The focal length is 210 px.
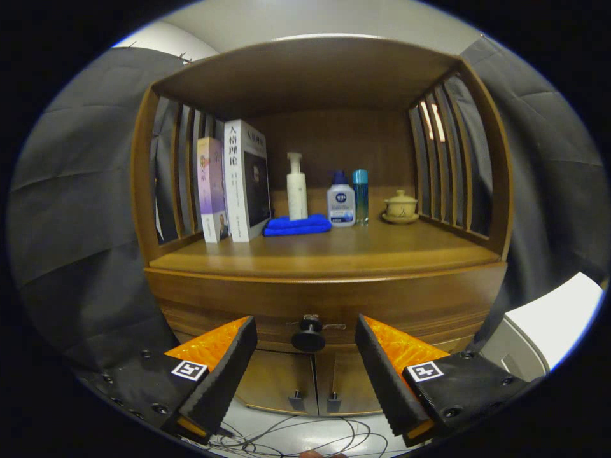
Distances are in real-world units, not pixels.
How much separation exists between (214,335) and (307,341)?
11.1 centimetres

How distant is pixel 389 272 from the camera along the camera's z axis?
21.3 cm

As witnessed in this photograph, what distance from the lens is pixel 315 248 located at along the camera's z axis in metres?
0.308

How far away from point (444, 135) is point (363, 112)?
0.269 m

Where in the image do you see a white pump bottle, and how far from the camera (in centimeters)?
[296,188], 44.3 centimeters

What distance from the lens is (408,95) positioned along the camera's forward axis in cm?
35.0

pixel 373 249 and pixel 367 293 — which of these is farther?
pixel 373 249

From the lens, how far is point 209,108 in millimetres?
389

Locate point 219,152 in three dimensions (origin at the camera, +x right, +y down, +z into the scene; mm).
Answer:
(-172, -176, 368)

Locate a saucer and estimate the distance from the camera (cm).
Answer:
(400, 220), 42.3 cm

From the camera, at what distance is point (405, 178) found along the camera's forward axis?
0.501 metres

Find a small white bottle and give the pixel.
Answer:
(340,200)

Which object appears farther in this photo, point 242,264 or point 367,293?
point 242,264

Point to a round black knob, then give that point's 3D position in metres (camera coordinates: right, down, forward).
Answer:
(307,336), at (0.001, 0.122, 0.181)

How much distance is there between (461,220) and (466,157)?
0.133 meters

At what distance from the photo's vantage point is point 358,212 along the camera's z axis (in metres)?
0.451

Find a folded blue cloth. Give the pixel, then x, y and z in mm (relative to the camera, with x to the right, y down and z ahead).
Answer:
(296, 225), at (-17, -8, 398)

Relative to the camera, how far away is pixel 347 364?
0.234 m

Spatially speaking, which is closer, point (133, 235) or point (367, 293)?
point (367, 293)

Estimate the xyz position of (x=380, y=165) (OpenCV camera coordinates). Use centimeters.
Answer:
(19.6, -19.5, 50.6)

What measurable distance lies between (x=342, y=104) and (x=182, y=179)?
0.444 m

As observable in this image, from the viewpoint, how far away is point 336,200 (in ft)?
1.406

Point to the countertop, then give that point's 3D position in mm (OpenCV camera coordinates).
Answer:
(345, 254), at (54, 39, 273)
